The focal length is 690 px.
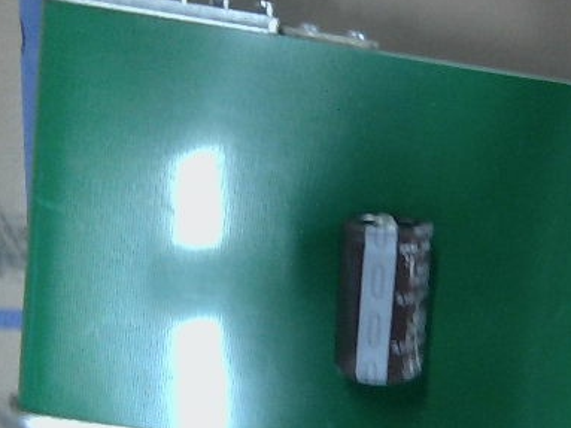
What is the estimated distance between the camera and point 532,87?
0.742 feet

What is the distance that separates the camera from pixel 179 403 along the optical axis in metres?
0.257

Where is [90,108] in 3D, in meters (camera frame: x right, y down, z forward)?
(-0.067, -0.036, 0.247)

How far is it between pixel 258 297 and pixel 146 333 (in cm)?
4.3

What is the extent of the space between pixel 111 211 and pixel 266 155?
59mm

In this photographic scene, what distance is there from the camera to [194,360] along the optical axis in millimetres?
255

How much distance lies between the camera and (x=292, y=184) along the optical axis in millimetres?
242

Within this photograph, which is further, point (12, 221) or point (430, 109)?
point (12, 221)

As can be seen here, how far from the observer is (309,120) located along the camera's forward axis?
0.238 m

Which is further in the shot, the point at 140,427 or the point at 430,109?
the point at 140,427

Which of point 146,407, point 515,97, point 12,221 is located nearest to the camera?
point 515,97

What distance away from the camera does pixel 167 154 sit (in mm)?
247

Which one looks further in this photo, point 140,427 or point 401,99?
point 140,427

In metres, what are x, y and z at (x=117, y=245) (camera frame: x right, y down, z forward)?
(-0.060, 0.011, 0.253)

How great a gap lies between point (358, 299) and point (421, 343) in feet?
0.096

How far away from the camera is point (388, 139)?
235mm

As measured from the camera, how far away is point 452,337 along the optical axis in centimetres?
24.1

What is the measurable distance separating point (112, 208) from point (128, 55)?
53 mm

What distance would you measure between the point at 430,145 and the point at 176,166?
8.8 cm

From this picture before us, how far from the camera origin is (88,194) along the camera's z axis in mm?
252

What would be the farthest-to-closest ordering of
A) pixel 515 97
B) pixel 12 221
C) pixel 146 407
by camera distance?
1. pixel 12 221
2. pixel 146 407
3. pixel 515 97

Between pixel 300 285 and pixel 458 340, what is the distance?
60mm

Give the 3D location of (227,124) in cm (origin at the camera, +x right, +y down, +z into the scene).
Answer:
(-2.0, -3.1, 24.3)
